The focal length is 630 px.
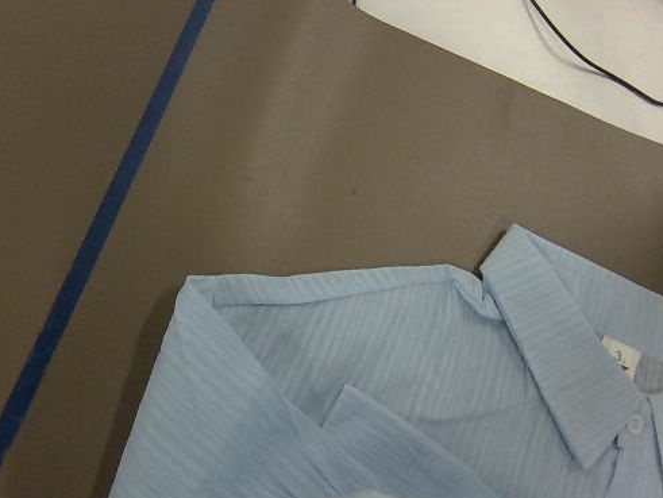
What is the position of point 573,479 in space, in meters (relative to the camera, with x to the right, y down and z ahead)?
(0.132, 0.126, 0.353)

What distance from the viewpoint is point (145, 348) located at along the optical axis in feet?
1.00

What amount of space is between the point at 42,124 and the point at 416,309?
0.729 feet

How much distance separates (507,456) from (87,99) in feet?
0.97

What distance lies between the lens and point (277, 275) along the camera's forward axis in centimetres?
33.3

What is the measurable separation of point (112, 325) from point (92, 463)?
6.3cm

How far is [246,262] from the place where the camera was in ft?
1.08

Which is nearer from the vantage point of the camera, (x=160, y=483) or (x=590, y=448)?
(x=160, y=483)

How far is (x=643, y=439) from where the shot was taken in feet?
1.22

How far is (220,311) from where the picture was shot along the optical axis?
0.32 metres

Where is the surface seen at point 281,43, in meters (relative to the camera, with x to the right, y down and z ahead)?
(-0.030, -0.121, 0.367)

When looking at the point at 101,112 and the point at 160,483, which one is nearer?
the point at 160,483

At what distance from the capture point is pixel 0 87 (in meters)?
0.32

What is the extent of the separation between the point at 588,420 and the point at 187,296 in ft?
0.76

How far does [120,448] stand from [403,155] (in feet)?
0.72

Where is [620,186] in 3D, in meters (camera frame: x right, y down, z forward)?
(0.185, -0.040, 0.412)

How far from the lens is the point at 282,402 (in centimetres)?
31.8

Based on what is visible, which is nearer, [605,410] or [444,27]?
[605,410]

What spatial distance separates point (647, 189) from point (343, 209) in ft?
0.69

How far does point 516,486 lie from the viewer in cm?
34.2

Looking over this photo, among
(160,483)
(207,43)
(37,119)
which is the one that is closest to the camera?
(160,483)

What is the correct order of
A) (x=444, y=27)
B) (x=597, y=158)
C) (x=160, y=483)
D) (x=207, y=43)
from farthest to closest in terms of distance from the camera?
1. (x=444, y=27)
2. (x=597, y=158)
3. (x=207, y=43)
4. (x=160, y=483)

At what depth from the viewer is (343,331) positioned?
336mm
